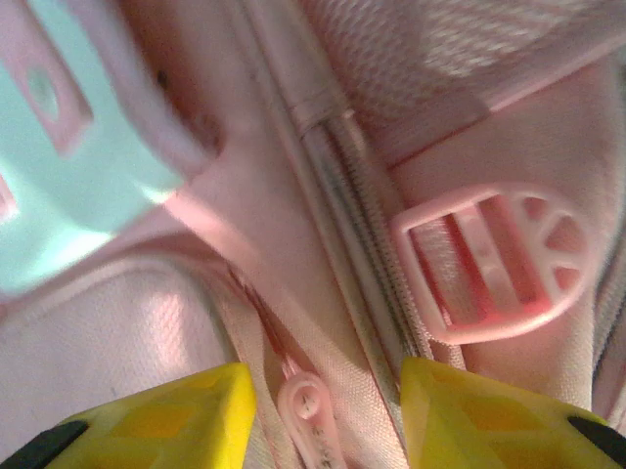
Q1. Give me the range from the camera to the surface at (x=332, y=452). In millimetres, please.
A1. roughly 102 millimetres

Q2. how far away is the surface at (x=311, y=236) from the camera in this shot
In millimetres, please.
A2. roughly 101 millimetres

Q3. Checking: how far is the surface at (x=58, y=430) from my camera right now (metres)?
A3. roughly 0.063 metres

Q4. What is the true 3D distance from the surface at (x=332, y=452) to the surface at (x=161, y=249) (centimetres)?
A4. roughly 7.5 centimetres

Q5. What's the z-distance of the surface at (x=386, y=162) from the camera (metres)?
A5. roughly 0.099 metres

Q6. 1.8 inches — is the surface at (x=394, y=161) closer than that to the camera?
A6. no

